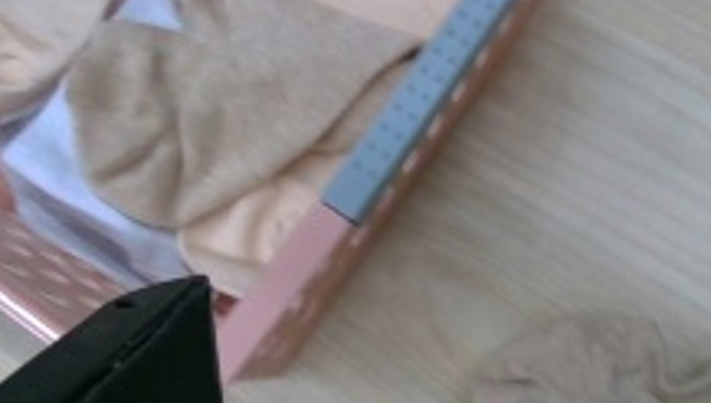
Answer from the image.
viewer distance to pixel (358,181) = 0.180 meters
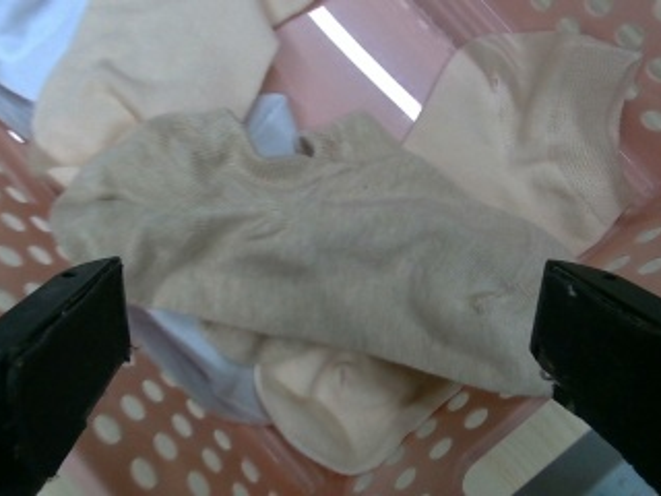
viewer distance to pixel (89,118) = 0.159 meters
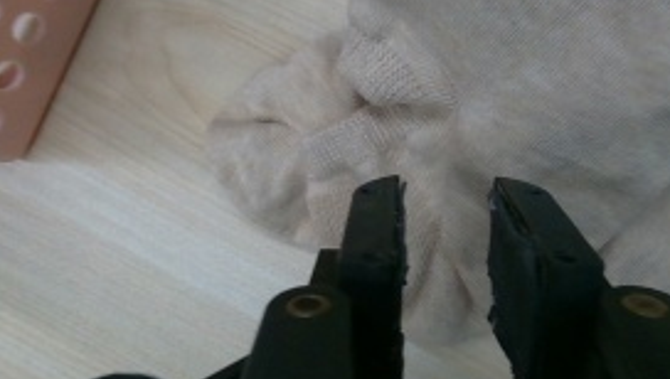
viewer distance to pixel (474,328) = 0.155 meters
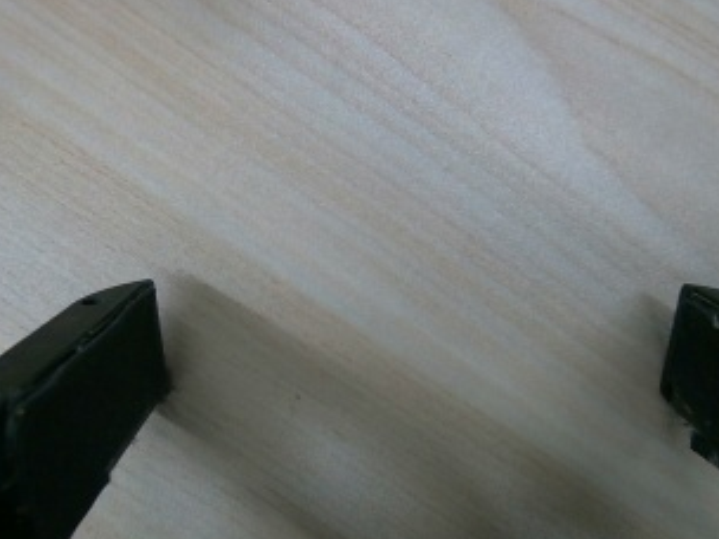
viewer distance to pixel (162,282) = 0.099 meters
